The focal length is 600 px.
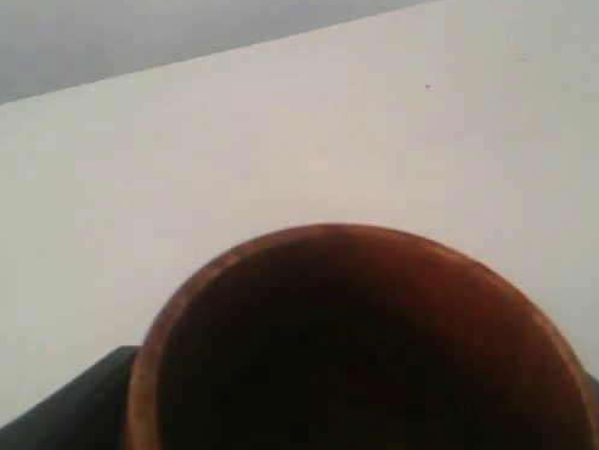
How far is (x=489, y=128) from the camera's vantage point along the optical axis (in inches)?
13.75

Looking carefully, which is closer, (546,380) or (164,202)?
(546,380)

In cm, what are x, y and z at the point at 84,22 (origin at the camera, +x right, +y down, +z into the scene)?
(-13.5, -12.7, 38.5)

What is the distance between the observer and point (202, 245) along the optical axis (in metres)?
0.271

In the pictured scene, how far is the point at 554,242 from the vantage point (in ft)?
0.901

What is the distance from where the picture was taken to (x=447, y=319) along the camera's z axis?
107mm

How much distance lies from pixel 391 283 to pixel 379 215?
0.596ft

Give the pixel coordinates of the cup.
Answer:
[365,382]

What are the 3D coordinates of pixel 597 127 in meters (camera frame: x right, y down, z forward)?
(0.177, -0.058, 0.351)

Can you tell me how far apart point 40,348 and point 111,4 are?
0.245 meters

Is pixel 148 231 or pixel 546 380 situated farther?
pixel 148 231

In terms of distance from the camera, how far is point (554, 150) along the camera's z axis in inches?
13.09

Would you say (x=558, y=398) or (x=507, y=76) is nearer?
(x=558, y=398)

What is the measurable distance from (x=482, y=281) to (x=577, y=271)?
0.607ft

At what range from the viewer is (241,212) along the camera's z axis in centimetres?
28.9

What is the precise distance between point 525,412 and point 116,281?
0.194m

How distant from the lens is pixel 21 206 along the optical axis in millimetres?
289

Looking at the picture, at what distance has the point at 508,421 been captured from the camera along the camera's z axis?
0.100m
